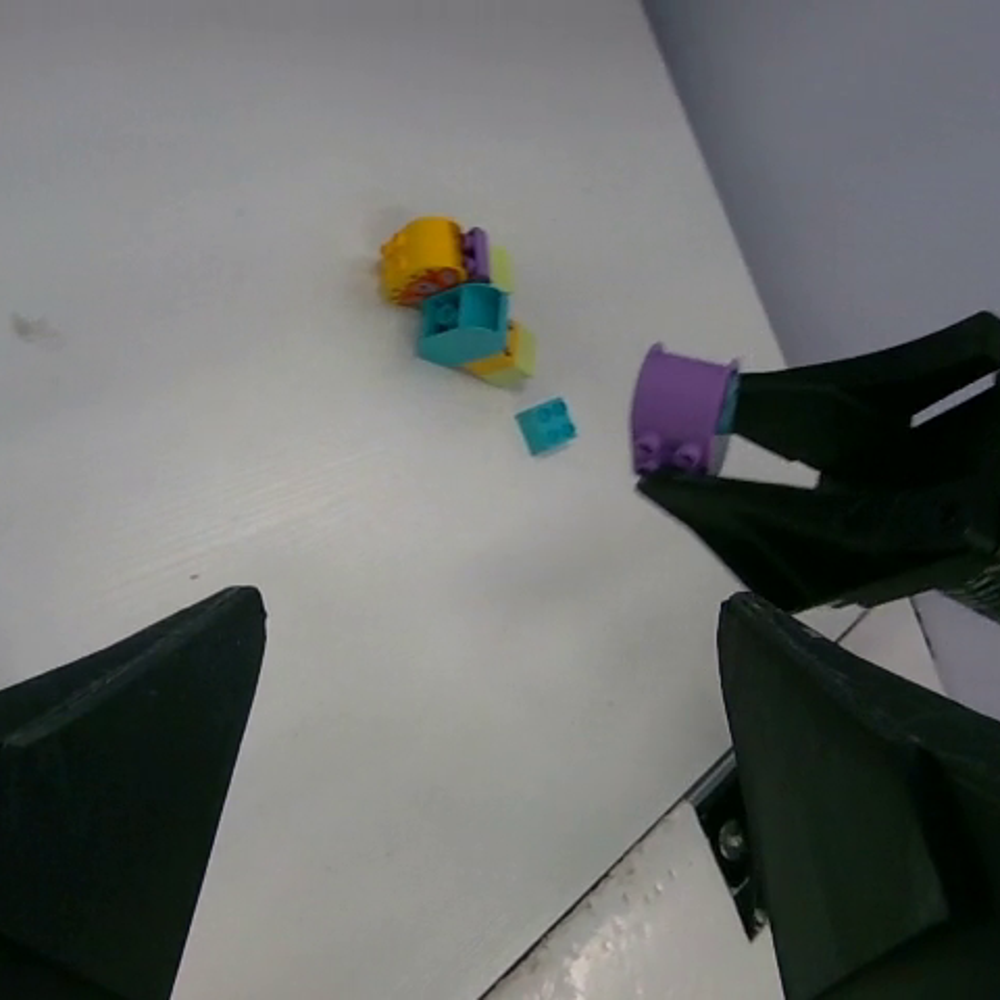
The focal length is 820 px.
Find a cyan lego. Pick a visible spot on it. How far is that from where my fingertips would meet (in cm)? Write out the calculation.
Where the fingertips would meet: pixel (484, 605), depth ≈ 14.9 cm
Cyan lego: pixel (465, 321), depth ≈ 50.0 cm
Ahead = object depth − fingertip depth = 50.0 − 14.9 = 35.1 cm
Right of the fingertips ≈ -2.4 cm
Down from the fingertips ≈ -13.4 cm
Distance = √(ahead² + right² + down²) = √(35.1² + (-2.4)² + (-13.4)²) = 37.6 cm
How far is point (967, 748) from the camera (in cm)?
7.7
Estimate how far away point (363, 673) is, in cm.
46.9
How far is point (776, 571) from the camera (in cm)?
31.6
